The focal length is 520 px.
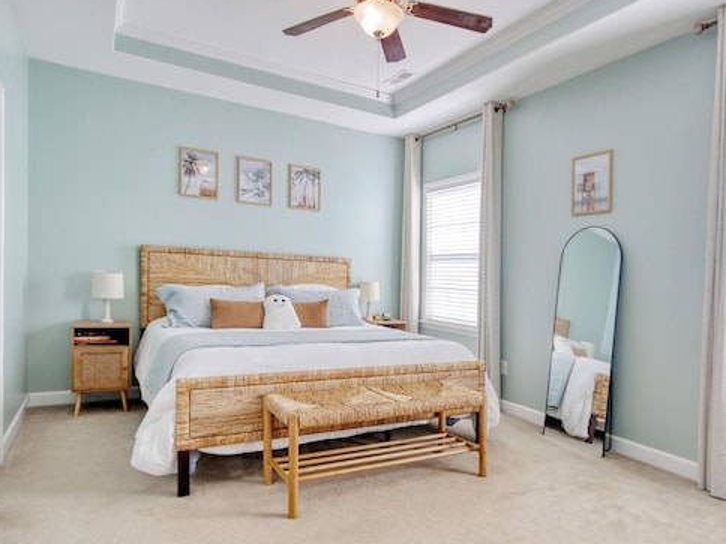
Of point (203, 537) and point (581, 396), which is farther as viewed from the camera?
point (581, 396)

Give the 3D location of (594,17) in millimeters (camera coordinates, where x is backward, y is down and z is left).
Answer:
(-3026, -1524, -1388)

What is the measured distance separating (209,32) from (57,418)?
10.0 feet

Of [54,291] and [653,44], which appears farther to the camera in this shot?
[54,291]

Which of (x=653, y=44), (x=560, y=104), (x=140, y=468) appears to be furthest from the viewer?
(x=560, y=104)

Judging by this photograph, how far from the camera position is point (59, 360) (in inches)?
172

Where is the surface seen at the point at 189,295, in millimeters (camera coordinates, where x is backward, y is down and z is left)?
(-4277, 193, 1373)

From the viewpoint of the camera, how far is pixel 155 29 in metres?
3.96

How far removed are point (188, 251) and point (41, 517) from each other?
2666mm

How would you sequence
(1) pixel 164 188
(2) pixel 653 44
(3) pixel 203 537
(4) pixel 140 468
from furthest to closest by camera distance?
(1) pixel 164 188 → (2) pixel 653 44 → (4) pixel 140 468 → (3) pixel 203 537

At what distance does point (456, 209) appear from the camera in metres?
5.16

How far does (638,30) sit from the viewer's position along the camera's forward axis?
3073mm

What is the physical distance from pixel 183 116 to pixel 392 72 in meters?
1.89

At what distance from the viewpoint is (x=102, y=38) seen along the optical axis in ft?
12.4

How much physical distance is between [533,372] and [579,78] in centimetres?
231

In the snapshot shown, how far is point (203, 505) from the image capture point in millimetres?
2508

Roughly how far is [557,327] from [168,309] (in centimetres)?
304

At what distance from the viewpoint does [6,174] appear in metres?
3.25

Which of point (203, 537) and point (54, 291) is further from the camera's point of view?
point (54, 291)

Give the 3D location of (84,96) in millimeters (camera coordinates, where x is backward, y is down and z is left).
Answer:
(-4416, -1421, 2241)

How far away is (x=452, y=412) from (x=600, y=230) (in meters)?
1.74

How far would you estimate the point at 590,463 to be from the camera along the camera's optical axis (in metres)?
3.10

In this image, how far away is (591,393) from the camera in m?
3.49
